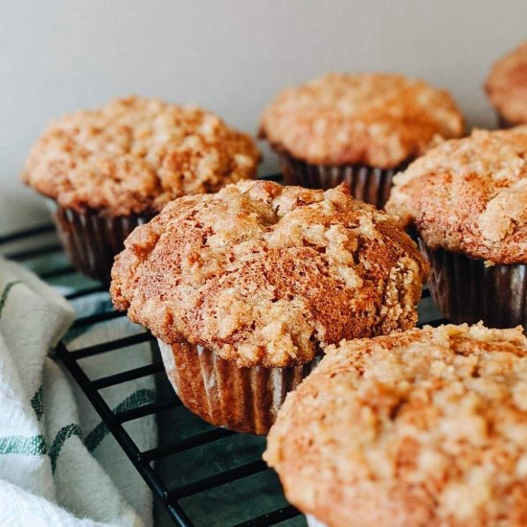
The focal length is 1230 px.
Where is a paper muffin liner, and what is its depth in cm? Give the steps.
Position in the image: (229, 387)
Edge pixels: (166, 370), (283, 400)
Apparent size = √((283 − 166)² + (400 − 370)²) = 121 px
Actual size ≈ 3.2 cm
Distance = focal length × actual size / apparent size = 1230 × 3.2 / 121 = 32.5 cm
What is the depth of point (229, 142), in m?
0.41
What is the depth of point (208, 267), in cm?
30.7
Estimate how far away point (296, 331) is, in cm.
29.5
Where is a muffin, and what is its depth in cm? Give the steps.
Position in the image: (263, 290)
Edge pixels: (133, 319), (418, 250)
Apparent size = √((418 − 133)² + (319 − 250)²) = 293 px
Actual size ≈ 7.4 cm
Distance = focal length × actual size / apparent size = 1230 × 7.4 / 293 = 31.1 cm
